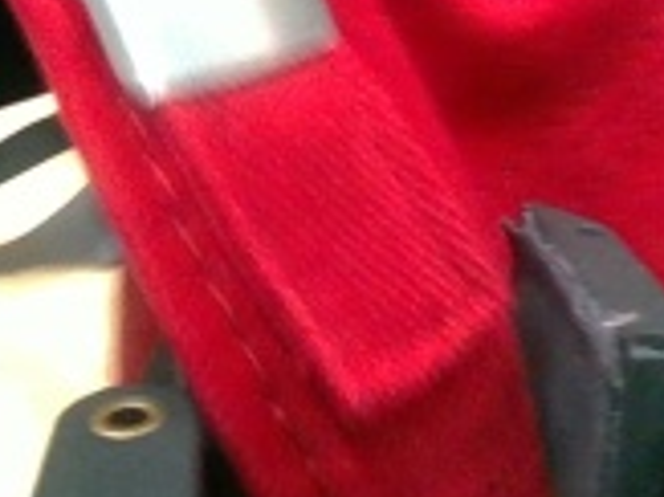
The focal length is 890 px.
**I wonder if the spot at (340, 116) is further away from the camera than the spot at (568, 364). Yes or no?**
yes

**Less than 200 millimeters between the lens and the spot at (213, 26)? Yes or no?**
yes

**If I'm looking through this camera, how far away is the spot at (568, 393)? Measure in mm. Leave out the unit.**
85

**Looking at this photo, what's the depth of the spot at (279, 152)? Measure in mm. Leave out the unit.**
106

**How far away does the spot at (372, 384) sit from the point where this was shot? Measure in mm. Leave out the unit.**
103

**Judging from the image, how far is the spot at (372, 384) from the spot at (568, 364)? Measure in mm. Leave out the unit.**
26

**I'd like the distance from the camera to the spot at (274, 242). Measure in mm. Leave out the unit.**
103

